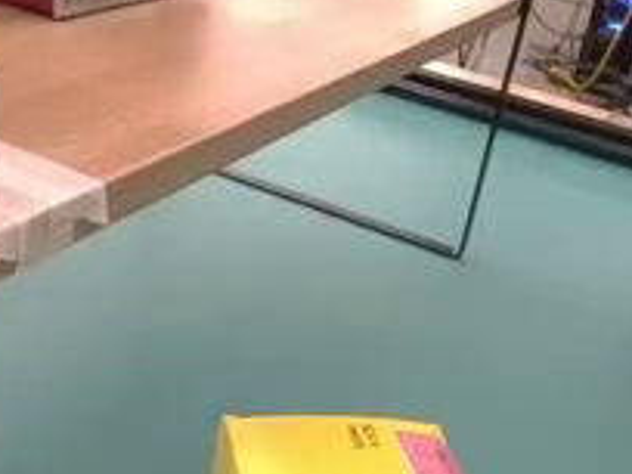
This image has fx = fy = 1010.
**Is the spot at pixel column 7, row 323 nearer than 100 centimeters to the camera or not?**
yes

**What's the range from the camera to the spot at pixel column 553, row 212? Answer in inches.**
26.2 inches

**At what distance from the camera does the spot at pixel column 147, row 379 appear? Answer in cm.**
40.7 centimeters

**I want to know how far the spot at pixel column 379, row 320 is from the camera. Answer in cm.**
49.1 centimeters

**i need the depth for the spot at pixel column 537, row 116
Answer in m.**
0.816 meters

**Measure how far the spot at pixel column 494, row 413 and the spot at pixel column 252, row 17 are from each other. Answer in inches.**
7.8 inches

